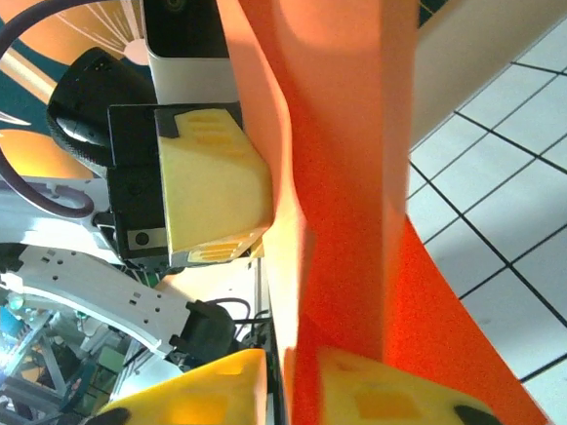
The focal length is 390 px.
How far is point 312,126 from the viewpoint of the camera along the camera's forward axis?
0.279 ft

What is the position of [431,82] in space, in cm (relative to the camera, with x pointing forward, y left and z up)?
(65.7, -25.0, 22.0)

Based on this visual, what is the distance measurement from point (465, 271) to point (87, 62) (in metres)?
0.38

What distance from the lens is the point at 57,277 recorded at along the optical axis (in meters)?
0.41

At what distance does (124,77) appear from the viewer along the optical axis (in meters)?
0.23

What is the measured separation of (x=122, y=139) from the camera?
0.16 m

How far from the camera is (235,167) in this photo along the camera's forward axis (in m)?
0.10

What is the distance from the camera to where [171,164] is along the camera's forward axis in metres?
0.11

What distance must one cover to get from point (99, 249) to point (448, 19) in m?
0.62

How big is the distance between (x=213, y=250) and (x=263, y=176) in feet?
0.10

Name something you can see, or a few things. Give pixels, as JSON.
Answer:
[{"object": "paper", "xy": [358, 182]}]

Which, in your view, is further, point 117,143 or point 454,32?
point 454,32

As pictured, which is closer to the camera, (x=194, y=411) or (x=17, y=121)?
(x=194, y=411)

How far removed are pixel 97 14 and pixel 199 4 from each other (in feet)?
1.65

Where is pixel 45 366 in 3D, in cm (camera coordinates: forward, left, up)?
(294.2, 187.1, -120.7)

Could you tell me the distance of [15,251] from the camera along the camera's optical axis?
1.284 ft

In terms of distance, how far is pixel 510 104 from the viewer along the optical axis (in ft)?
1.69

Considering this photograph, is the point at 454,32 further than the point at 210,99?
Yes
